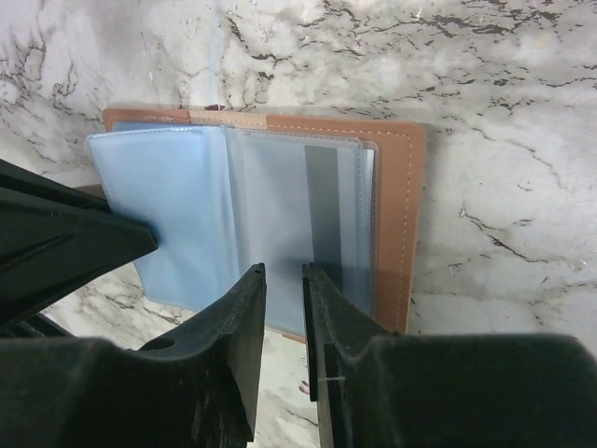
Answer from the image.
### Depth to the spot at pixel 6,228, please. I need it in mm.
141mm, roughly.

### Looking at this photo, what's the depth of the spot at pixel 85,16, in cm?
I'd say 17.6cm.

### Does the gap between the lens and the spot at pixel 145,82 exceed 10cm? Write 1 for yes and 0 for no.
1

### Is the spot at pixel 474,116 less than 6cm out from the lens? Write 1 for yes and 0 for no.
0

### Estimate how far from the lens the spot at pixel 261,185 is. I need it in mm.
Close to 149mm.

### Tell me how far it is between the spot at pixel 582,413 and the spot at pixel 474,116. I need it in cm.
I get 10.0cm.

